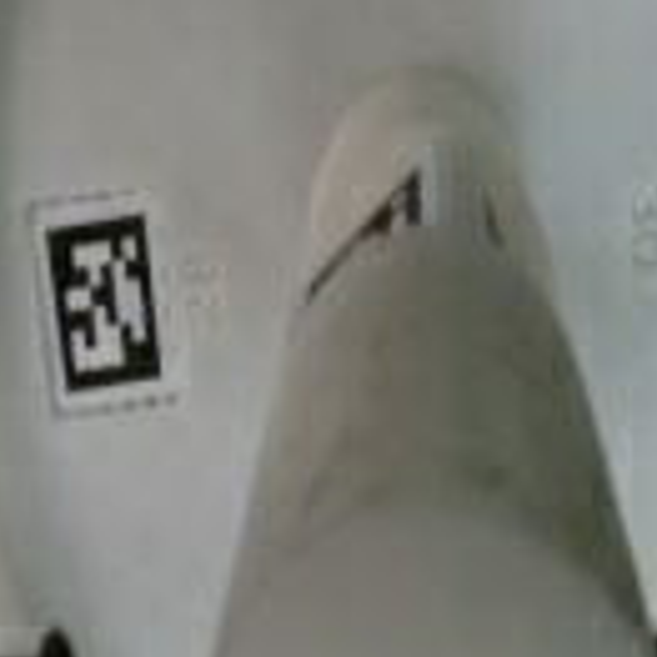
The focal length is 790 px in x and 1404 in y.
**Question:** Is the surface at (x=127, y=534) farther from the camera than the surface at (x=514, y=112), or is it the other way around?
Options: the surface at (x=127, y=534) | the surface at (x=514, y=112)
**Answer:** the surface at (x=127, y=534)

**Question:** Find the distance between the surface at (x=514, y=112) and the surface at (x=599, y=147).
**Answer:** 0.6in

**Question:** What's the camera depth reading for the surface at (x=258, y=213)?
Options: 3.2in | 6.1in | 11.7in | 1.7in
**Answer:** 6.1in

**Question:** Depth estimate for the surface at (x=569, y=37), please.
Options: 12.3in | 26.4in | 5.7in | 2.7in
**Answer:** 5.7in

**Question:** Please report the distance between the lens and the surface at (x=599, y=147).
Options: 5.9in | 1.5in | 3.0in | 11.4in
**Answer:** 5.9in

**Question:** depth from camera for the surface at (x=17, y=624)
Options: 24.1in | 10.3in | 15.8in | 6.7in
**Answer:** 6.7in

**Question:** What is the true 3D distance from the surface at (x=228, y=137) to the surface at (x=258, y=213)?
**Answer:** 0.4in

